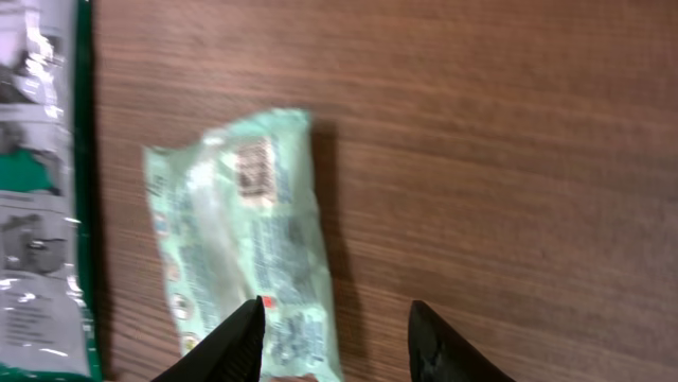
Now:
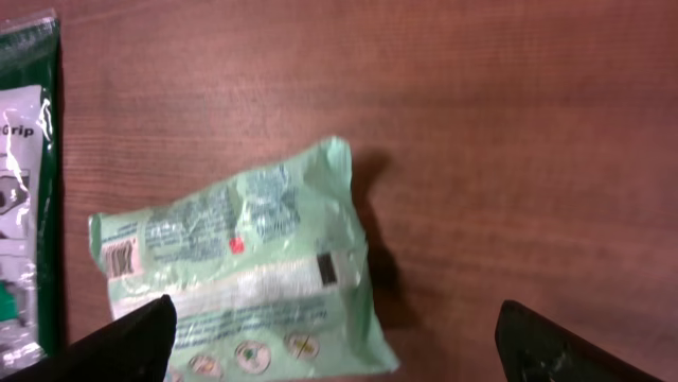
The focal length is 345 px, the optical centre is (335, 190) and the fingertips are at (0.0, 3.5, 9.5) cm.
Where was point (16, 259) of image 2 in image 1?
[47, 126]
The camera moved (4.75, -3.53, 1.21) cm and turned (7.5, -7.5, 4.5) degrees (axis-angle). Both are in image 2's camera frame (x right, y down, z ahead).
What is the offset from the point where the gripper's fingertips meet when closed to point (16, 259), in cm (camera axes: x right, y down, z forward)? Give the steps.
Same point in image 1: (47, 126)
Lens distortion: small
With the camera's turn undone = (47, 126) rotated by (-7.5, 7.5, -4.5) degrees = (117, 194)
Disparity in x = 117 - 16 = 101 px
Pixels from centre = 117 - 335 = -218 px
Depth = (focal length * move right - pixels from centre * move ahead) / disparity = (345 * 4.75 - (-218) * 1.21) / 101 = (1638.75 - (-263.78)) / 101 = 1902.53 / 101 = 18.8 cm
Right of the camera ≈ -17.6 cm
Down from the camera ≈ 3.8 cm
From the fingertips = (right, down, depth) - fingertips = (-17.6, 3.8, 18.8) - (0.0, 3.5, 9.5) = (-17.6, 0.3, 9.3) cm
Would the fingertips close on that exact spot? no
